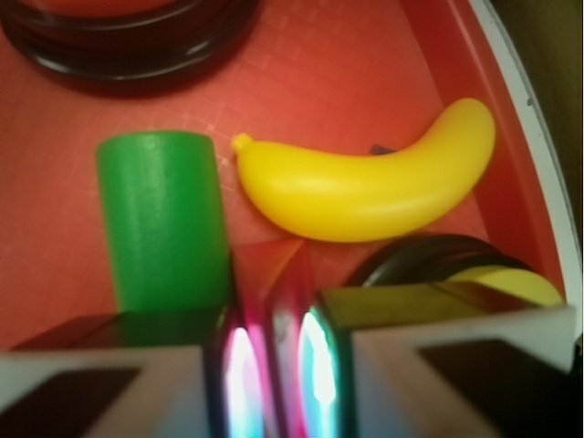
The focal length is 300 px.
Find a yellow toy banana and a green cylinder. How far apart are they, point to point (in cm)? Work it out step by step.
Yellow toy banana: pixel (365, 188), depth ~ 8.5 cm
Green cylinder: pixel (163, 220), depth ~ 6.9 cm
Offset across the image ~ 5.2 cm
Depth offset = 8.5 - 6.9 = 1.6 cm
Straight-line distance = sqrt(offset across the image**2 + depth offset**2) = sqrt(5.2**2 + 1.6**2) = 5.4 cm
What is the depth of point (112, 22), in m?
0.066
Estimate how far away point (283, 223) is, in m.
0.089
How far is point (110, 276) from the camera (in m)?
0.089
